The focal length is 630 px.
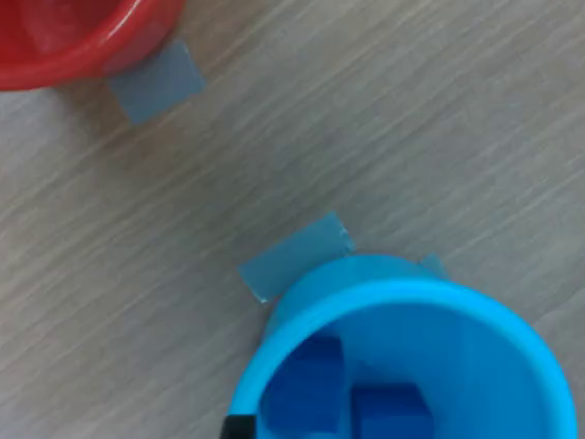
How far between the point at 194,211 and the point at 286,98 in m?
0.055

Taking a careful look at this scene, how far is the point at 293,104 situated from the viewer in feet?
0.776

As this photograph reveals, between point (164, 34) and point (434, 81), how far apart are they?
100 millimetres

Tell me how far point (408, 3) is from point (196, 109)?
87mm

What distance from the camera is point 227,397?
25.5 centimetres

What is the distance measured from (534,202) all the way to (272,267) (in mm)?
104

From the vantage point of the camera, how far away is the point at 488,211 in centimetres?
24.5

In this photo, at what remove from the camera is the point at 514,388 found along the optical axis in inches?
7.87

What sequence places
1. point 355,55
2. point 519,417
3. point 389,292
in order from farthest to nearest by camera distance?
point 355,55 → point 519,417 → point 389,292

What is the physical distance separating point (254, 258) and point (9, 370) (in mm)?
104

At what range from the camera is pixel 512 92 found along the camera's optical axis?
0.238 m

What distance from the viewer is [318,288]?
0.201 metres

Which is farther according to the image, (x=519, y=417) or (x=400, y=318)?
(x=400, y=318)

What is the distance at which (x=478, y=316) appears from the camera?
0.574 feet

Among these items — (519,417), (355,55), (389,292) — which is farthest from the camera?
(355,55)

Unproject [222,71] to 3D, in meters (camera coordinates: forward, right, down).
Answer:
(0.234, -0.026, -0.055)

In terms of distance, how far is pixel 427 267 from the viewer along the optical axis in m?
0.247

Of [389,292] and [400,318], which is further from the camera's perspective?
[400,318]

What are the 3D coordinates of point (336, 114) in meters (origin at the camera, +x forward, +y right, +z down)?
(0.238, 0.016, -0.039)

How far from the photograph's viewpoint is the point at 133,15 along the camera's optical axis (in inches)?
6.25

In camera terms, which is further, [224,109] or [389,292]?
[224,109]

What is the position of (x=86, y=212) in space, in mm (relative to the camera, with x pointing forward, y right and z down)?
(241, -77, -3)

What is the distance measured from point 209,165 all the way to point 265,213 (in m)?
0.028
